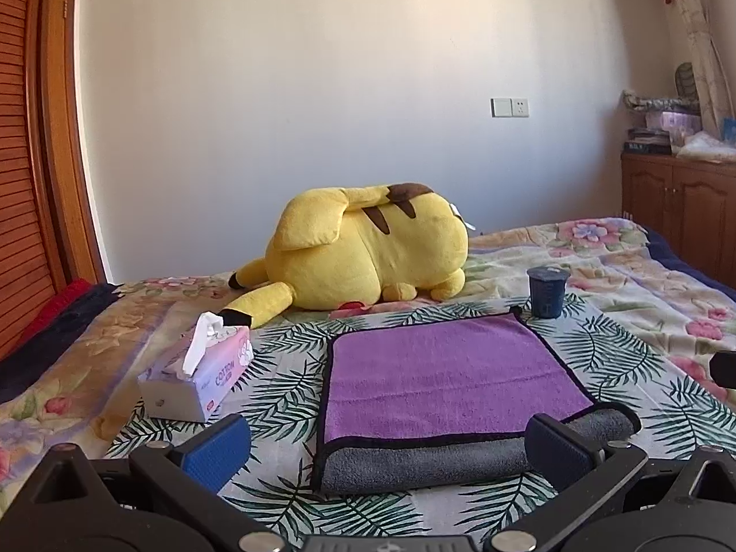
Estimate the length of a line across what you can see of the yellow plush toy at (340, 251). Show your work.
Actual size: about 21.5 cm
Edges: (331, 188), (348, 302)
Size in the image = sqrt((348 - 331)^2 + (302 - 188)^2) = 115 px
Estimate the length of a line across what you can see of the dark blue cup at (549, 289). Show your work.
Actual size: about 8.2 cm
Edges: (547, 265), (553, 318)
Size in the image = sqrt((553 - 547)^2 + (318 - 265)^2) = 53 px
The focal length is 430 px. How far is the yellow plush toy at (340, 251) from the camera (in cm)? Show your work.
Depth = focal length * actual size / size in the image = 430 * 21.5 / 115 = 80.4 cm
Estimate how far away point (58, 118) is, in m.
1.243
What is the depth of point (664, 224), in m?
1.537
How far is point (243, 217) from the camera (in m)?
1.721
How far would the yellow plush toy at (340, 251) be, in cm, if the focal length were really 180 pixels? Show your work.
Depth = focal length * actual size / size in the image = 180 * 21.5 / 115 = 33.7 cm
